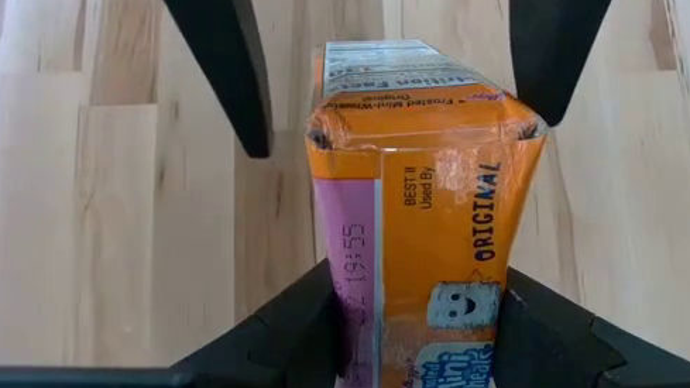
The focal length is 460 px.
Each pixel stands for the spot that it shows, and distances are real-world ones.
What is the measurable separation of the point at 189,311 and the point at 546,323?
8.34 inches

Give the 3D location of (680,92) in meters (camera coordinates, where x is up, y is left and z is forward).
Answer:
(0.062, -0.203, 0.262)

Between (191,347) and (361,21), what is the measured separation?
0.21m

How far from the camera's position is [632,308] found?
0.24 meters

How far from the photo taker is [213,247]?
25.1cm

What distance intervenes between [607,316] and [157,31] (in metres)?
0.30

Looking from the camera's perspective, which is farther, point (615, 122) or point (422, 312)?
point (615, 122)

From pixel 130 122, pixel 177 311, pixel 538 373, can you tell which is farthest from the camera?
pixel 130 122

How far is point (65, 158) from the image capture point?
0.26 metres

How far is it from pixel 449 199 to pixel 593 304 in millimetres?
208

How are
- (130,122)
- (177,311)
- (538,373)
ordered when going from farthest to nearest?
(130,122) → (177,311) → (538,373)

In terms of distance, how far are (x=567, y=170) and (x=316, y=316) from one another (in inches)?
8.87

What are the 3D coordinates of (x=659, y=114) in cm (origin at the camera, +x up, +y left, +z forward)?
(4.7, -18.8, 26.0)

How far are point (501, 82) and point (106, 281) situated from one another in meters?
0.25

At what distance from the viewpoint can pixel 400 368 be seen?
92 millimetres

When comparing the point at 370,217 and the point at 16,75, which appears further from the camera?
the point at 16,75

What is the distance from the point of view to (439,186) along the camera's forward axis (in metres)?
0.08

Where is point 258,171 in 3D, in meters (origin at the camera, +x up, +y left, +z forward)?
(0.012, 0.047, 0.258)

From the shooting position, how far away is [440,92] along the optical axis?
0.09 meters

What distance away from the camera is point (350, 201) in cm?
7.9

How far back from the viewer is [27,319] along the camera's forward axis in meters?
0.24

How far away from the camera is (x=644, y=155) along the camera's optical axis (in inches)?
10.05

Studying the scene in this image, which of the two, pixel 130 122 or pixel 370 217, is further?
pixel 130 122
